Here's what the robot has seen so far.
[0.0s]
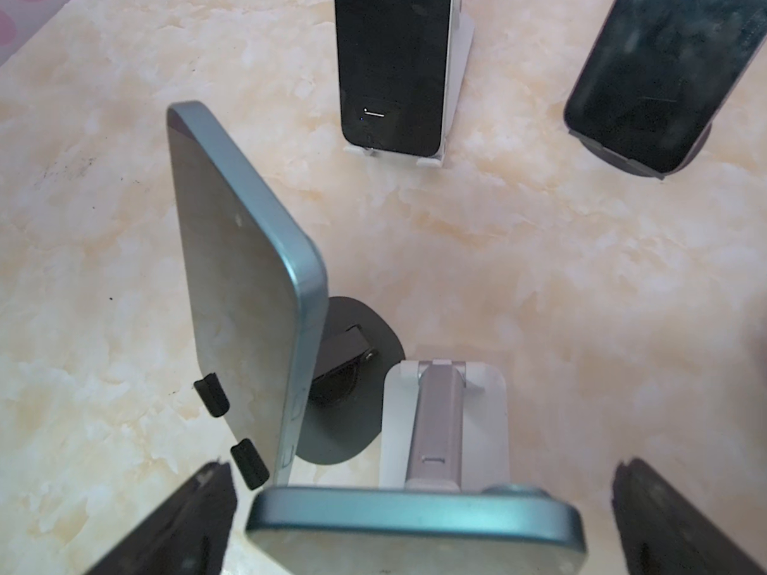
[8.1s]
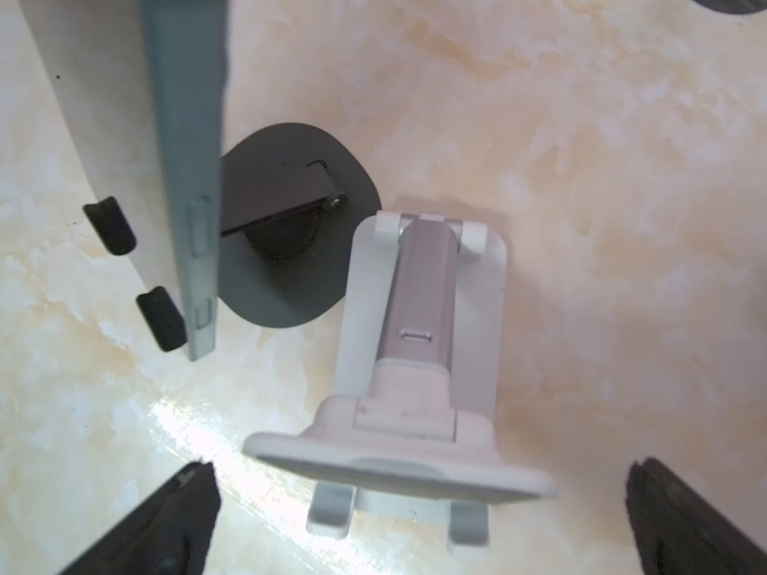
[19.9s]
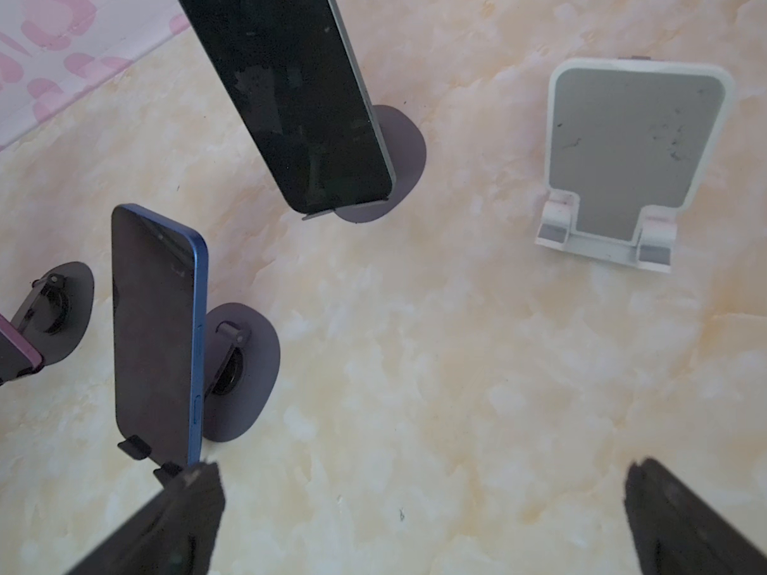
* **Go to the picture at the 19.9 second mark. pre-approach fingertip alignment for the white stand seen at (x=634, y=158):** 9.7 cm right and 3.5 cm up.
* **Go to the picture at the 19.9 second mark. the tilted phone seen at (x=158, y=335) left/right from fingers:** 14.3 cm left.
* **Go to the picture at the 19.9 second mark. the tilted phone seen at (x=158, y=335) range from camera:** 23.7 cm.
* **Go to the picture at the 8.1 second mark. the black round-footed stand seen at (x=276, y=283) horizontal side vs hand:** Left.
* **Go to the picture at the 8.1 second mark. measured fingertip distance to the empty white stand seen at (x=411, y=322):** 4.2 cm.
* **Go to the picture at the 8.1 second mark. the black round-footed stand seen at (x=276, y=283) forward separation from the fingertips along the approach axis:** 9.9 cm.
